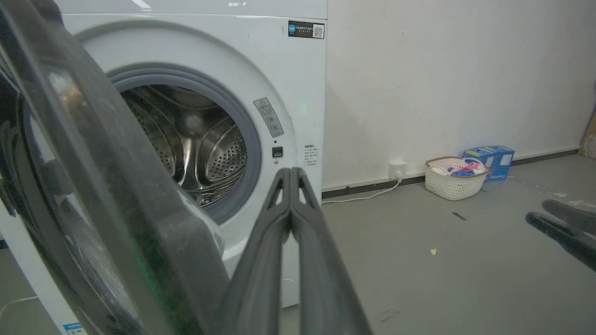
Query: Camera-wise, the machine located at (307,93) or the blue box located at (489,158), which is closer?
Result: the machine
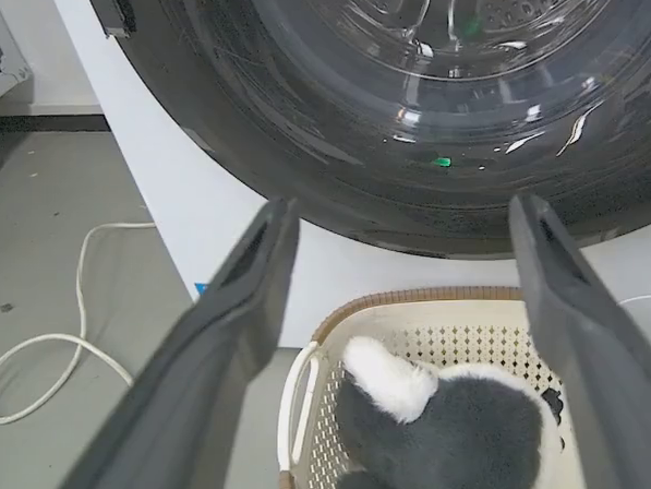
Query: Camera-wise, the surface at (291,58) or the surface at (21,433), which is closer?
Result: the surface at (291,58)
